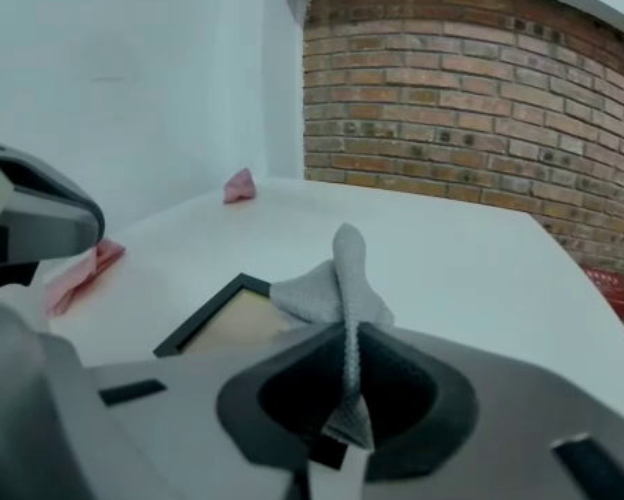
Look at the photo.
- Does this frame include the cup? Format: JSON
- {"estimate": false}
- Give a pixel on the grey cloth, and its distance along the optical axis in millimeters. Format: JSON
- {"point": [334, 281], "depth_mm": 132}
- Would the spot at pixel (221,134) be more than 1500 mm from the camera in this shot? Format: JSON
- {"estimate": false}
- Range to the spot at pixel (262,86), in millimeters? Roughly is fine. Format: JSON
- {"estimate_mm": 501}
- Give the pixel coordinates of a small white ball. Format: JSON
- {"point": null}
